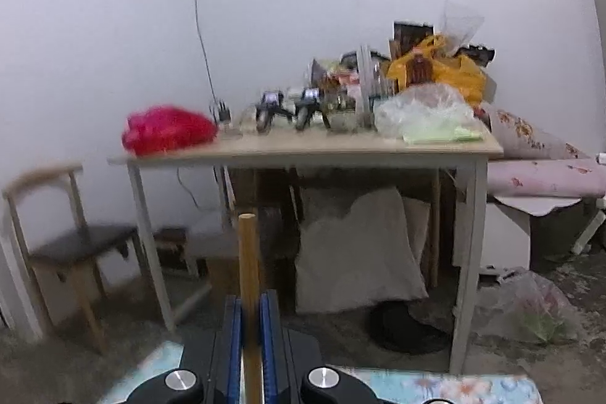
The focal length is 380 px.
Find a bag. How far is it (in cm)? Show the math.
Position in the image: (157, 130)
Edges: (122, 135), (210, 120)
Size in pixels = sqrt((210 - 122)^2 + (135 - 120)^2) = 89 px
Actual size: about 30.1 cm
Depth = focal length * actual size / size in pixels = 380 * 30.1 / 89 = 128.5 cm
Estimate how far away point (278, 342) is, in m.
0.097
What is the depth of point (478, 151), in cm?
69.9
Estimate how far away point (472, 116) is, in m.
0.781
